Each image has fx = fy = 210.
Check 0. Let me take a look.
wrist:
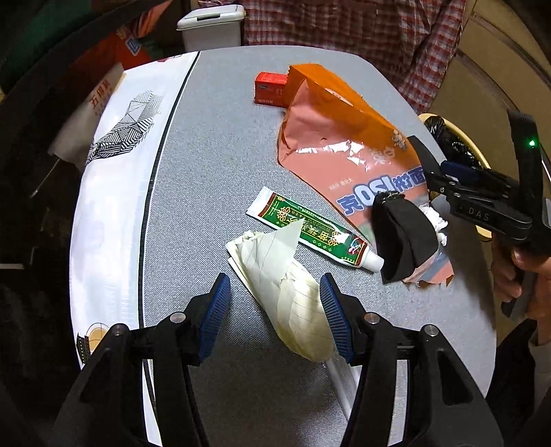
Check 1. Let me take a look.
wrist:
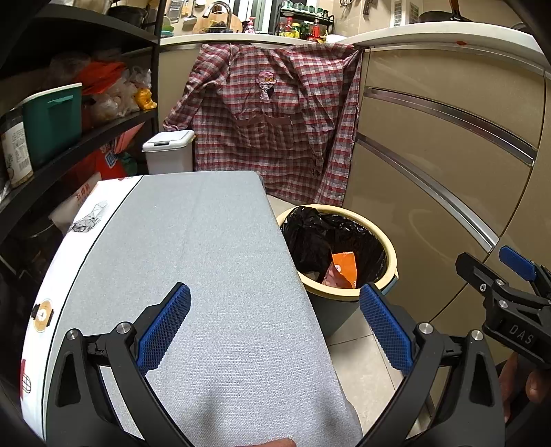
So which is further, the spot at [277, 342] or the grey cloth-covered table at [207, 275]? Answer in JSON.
{"answer": "grey cloth-covered table at [207, 275]"}

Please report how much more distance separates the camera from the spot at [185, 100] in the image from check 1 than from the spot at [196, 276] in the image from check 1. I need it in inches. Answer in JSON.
{"answer_in": 19.2}

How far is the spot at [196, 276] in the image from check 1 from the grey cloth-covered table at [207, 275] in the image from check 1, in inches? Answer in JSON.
{"answer_in": 0.7}

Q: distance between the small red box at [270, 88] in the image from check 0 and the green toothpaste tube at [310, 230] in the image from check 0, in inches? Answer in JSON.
{"answer_in": 6.4}

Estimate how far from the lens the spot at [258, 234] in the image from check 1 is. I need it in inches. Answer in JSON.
{"answer_in": 15.0}

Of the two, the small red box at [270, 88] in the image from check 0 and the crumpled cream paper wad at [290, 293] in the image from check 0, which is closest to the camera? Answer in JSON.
{"answer": "crumpled cream paper wad"}

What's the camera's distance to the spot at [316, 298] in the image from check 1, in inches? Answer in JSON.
{"answer_in": 14.7}

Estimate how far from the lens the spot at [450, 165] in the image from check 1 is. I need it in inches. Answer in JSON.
{"answer_in": 12.2}

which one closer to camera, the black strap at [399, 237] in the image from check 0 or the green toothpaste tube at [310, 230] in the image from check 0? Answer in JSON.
{"answer": "black strap"}

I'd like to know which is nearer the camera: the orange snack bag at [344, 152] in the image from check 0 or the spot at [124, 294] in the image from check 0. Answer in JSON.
{"answer": "spot at [124, 294] in the image from check 0"}

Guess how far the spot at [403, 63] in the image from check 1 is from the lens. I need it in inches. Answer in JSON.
{"answer_in": 14.6}

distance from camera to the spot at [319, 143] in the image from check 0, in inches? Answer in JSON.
{"answer_in": 7.6}

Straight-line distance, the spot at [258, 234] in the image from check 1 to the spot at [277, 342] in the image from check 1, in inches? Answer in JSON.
{"answer_in": 7.9}

